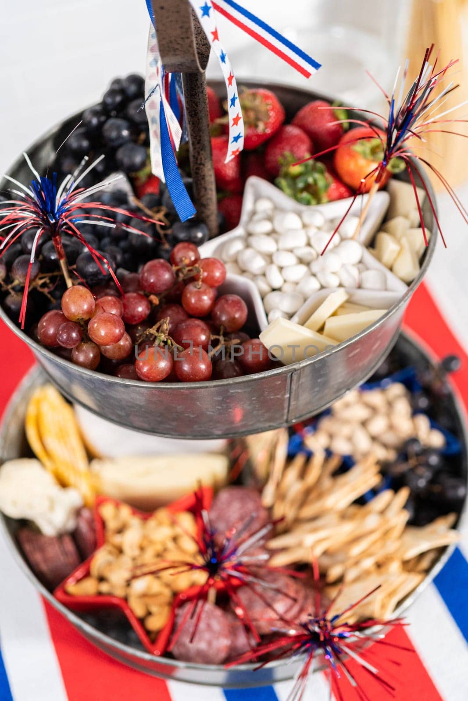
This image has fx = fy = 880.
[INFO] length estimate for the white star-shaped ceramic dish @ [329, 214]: 13 cm
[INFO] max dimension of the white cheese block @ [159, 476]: 10 cm
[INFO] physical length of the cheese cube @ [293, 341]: 4 cm
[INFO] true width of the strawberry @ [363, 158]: 4 cm
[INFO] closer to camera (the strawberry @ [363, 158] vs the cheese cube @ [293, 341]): the cheese cube
